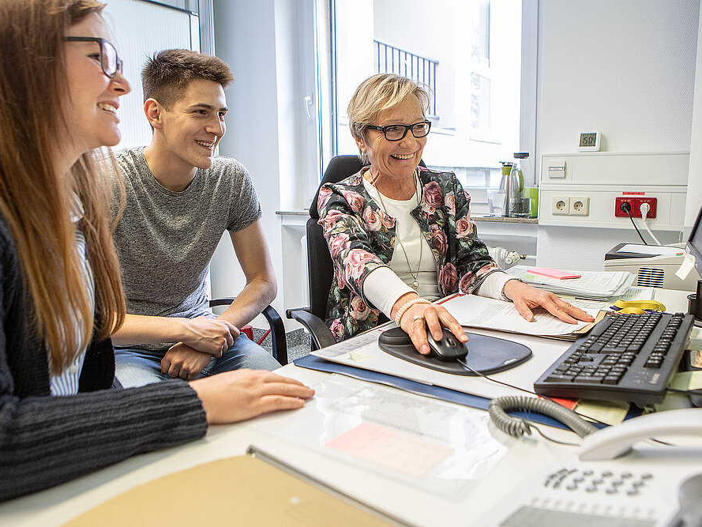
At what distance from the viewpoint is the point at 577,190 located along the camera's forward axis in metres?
2.05

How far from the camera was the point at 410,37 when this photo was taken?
116 inches

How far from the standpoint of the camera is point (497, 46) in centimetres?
254

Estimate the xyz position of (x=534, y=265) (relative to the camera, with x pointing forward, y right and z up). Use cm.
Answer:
(233, 79, -1)

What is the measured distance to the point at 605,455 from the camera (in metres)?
0.50

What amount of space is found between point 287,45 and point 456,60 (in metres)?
0.95

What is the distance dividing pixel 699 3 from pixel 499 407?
1803mm

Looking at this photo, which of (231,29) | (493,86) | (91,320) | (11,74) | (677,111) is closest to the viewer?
(11,74)

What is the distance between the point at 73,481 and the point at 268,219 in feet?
8.76

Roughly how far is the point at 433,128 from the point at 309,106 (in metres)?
0.76

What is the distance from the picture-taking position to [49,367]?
688 mm

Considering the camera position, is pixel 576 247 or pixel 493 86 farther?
pixel 493 86

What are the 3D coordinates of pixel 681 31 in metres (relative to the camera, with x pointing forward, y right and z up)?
(1.85, 1.14, 0.80)

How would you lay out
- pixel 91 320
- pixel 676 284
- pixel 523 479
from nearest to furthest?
pixel 523 479
pixel 91 320
pixel 676 284

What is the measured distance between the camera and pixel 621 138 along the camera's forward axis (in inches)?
78.4

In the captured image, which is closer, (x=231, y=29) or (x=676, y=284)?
(x=676, y=284)

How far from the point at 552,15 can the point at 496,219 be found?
0.80 meters

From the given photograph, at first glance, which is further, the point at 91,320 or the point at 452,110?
the point at 452,110

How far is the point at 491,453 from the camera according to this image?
0.63 meters

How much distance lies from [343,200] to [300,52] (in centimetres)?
187

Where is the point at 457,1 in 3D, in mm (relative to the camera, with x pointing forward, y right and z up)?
(2695, 529, 1296)

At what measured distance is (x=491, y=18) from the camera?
255cm

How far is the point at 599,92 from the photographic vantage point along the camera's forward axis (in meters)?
2.01
